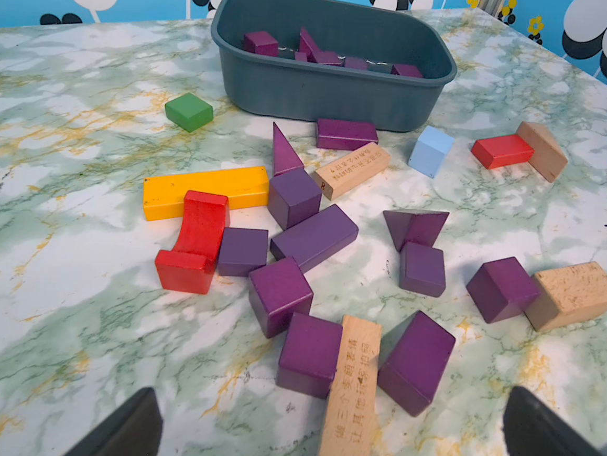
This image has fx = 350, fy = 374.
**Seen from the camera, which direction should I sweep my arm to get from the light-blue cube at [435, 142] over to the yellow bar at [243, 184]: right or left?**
left

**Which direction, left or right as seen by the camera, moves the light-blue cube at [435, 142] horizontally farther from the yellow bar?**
right

